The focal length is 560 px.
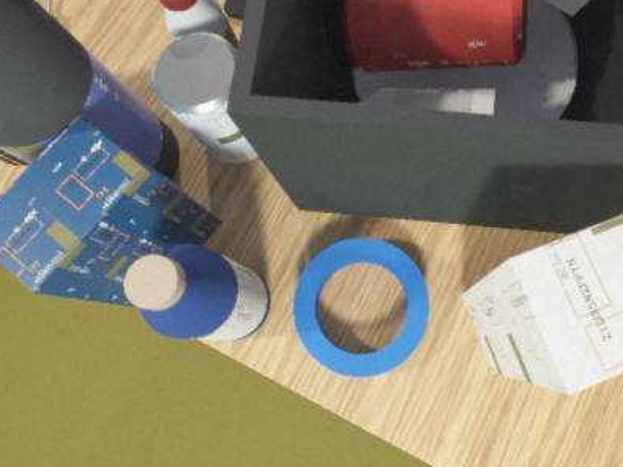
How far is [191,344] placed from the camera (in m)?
1.37

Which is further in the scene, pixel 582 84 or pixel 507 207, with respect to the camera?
pixel 582 84

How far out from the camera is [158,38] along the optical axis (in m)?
0.56

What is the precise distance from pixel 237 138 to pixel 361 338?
0.20m

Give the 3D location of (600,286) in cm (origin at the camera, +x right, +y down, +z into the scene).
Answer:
(13.8, 2.6, 25.5)

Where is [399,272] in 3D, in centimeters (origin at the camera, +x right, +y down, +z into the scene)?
(7.3, 3.2, 45.8)

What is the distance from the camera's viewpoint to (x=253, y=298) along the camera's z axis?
0.43m

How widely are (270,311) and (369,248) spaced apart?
102mm

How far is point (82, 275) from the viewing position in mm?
385

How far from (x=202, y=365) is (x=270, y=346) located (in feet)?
3.00

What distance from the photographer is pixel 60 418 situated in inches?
54.33

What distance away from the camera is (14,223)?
0.36 metres

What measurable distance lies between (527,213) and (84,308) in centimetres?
123.7

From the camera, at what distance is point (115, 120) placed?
1.368ft

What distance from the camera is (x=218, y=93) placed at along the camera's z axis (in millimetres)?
404
